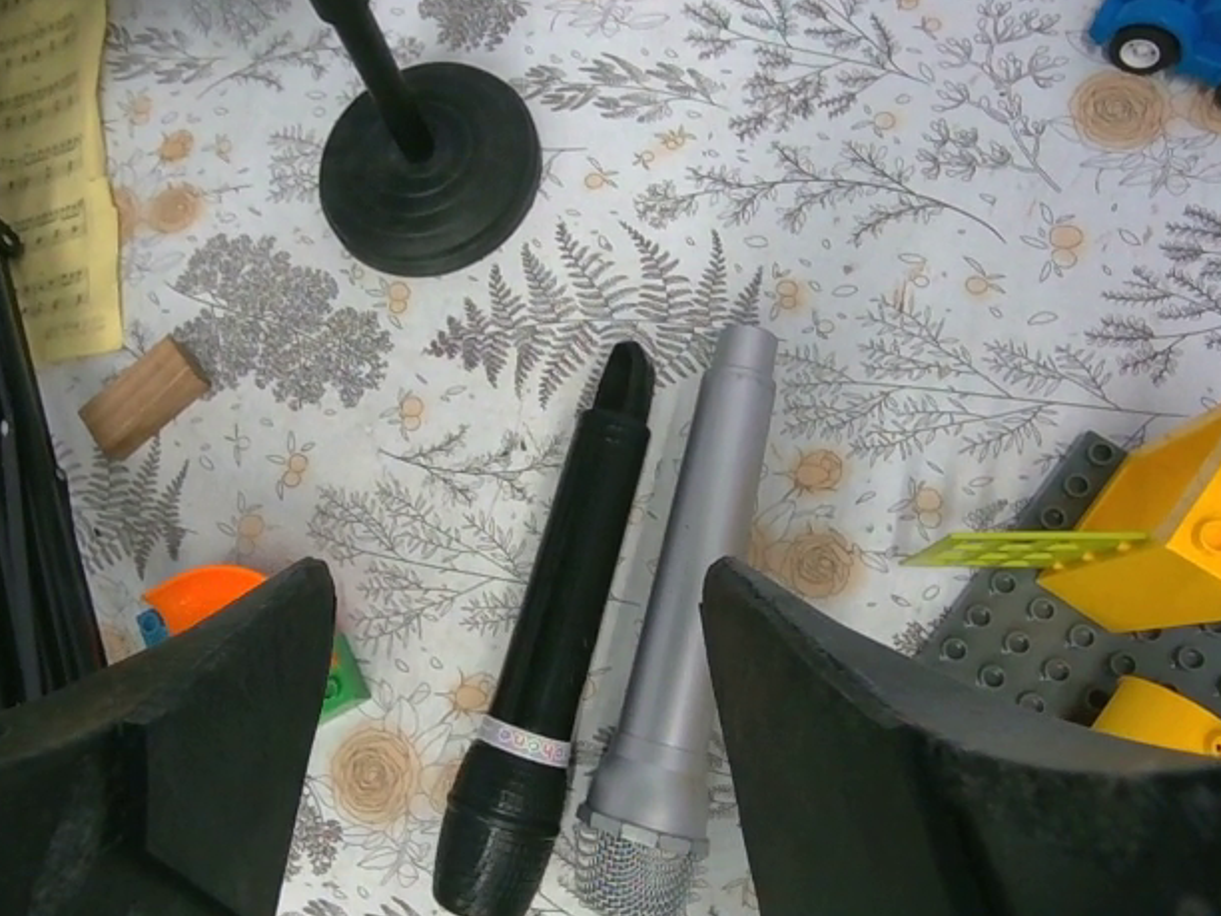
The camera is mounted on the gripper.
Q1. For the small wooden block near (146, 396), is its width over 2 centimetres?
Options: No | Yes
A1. Yes

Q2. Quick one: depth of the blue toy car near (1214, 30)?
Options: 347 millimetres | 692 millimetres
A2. 347 millimetres

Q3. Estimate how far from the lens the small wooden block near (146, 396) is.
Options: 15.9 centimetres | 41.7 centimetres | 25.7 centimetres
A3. 41.7 centimetres

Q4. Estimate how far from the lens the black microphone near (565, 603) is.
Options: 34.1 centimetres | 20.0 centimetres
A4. 34.1 centimetres

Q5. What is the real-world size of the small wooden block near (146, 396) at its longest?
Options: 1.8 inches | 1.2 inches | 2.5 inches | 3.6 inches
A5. 2.5 inches

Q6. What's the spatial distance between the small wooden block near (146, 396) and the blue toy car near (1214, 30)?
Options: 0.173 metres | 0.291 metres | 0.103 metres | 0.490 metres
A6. 0.490 metres

